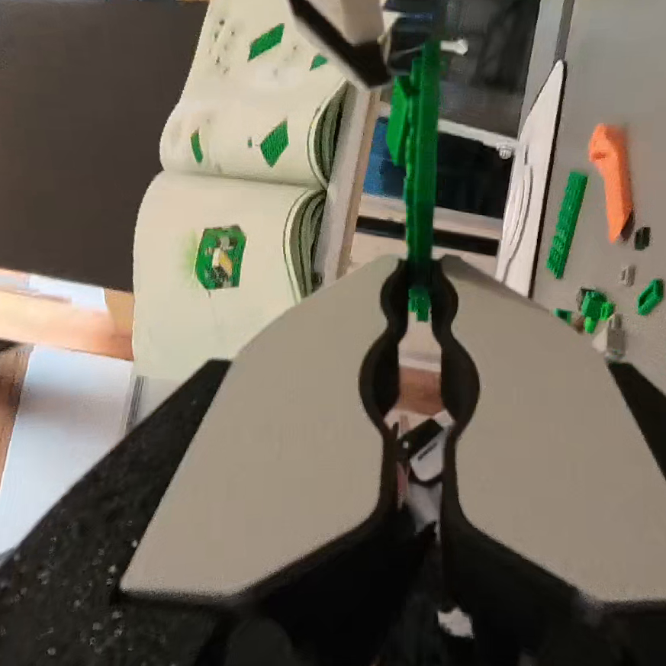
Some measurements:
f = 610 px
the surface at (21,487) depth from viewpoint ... 418.4 centimetres.
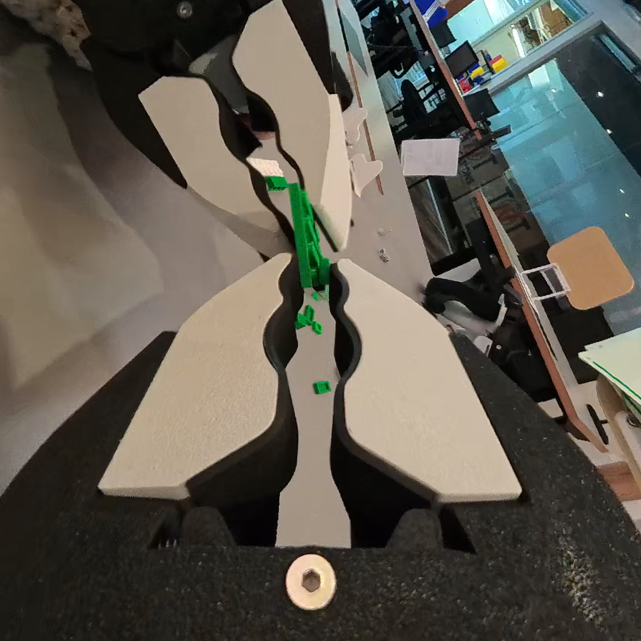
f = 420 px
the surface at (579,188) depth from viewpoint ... 422.1 centimetres.
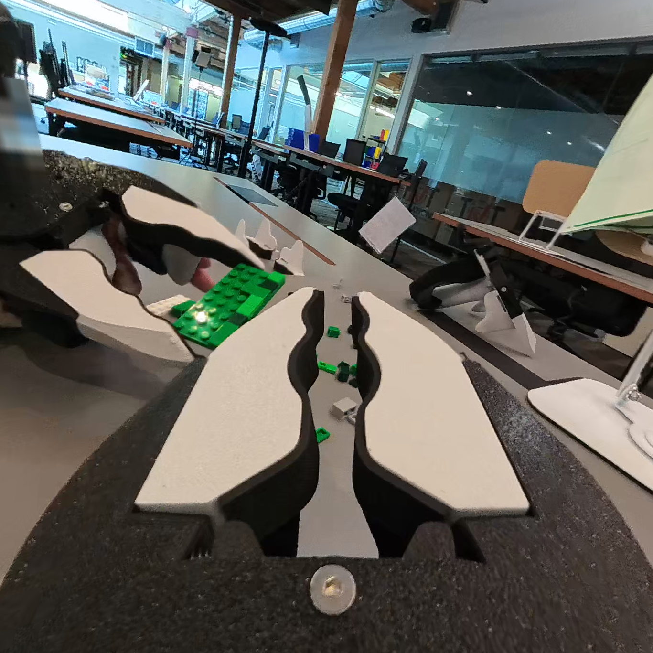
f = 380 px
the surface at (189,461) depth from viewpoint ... 7.0 centimetres.
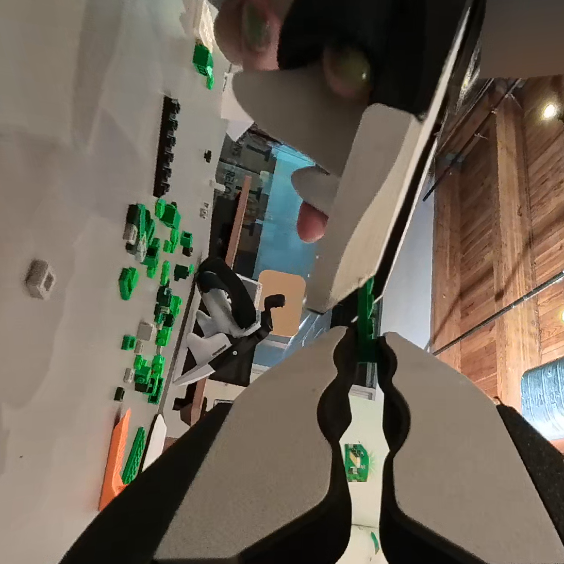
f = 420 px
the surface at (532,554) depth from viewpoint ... 5.0 centimetres.
